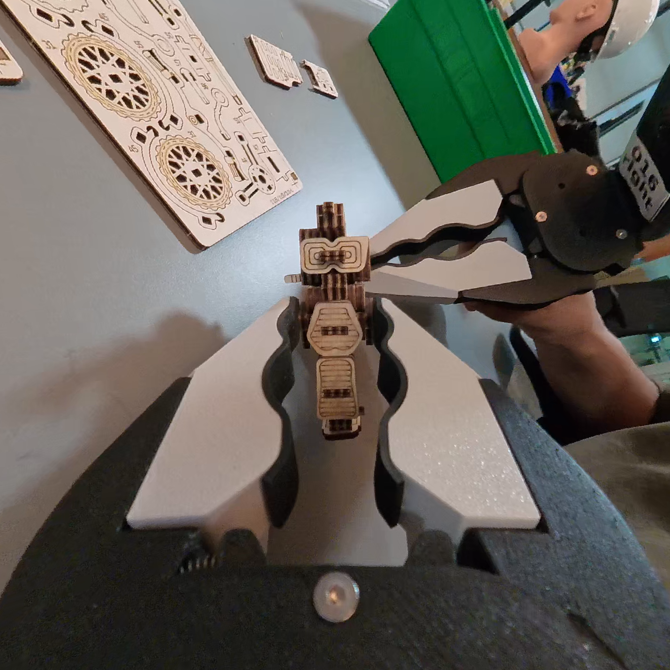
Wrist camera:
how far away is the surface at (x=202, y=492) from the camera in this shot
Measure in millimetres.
Roughly 68 mm.
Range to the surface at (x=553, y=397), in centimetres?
38.3 cm.
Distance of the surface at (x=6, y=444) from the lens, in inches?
About 3.7 in.
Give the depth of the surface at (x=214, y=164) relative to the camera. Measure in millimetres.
I'd say 172 mm.
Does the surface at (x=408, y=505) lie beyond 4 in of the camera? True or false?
False
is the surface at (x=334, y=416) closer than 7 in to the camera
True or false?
True
